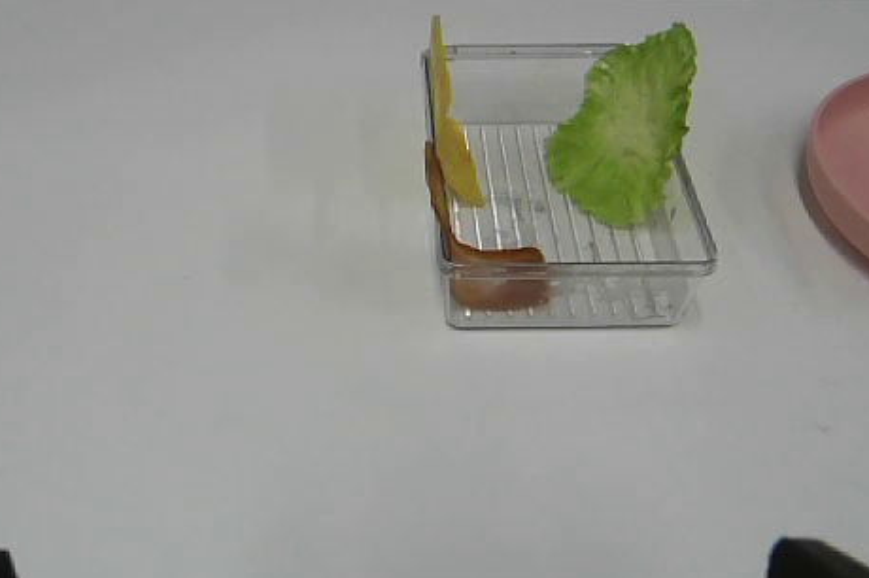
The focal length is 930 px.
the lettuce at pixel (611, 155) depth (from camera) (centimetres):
51
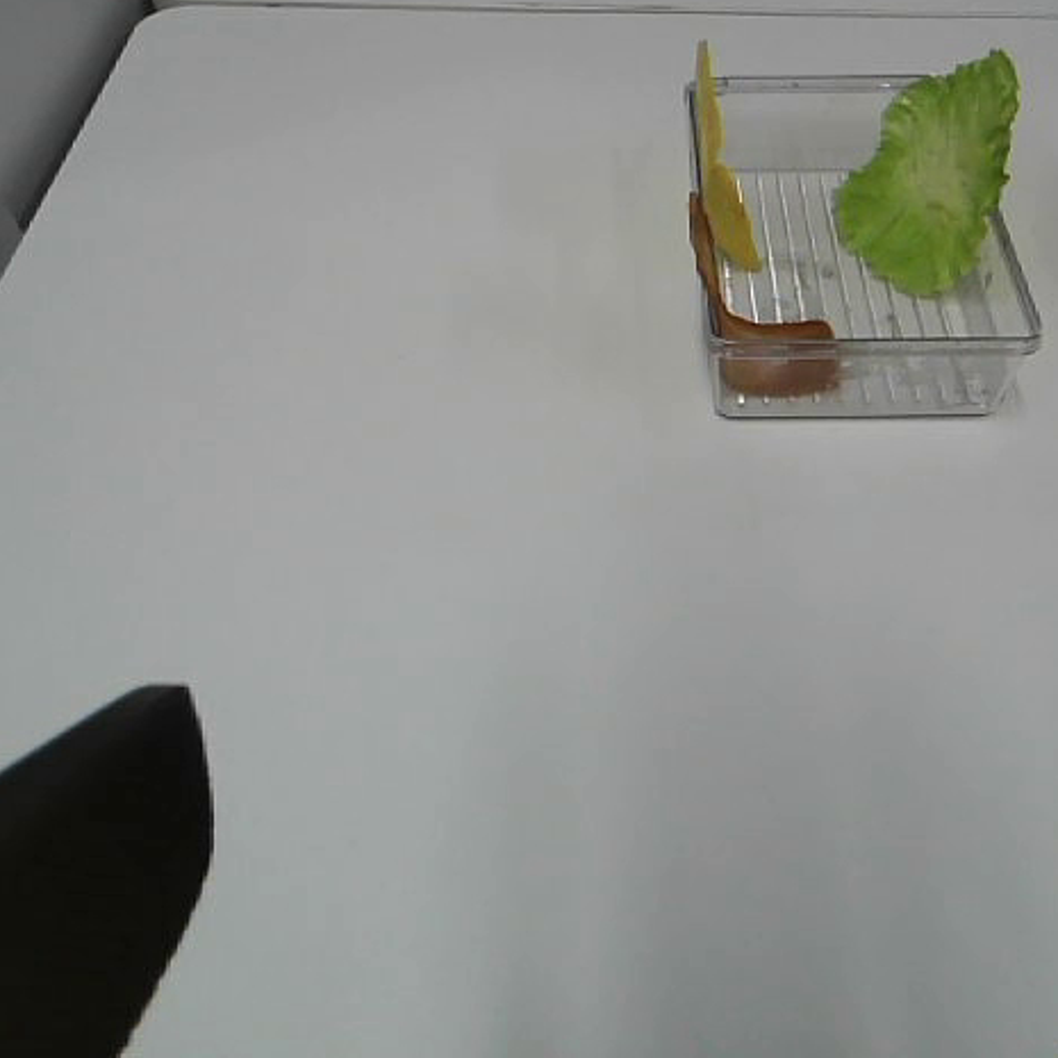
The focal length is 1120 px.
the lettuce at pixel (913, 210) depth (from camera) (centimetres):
51
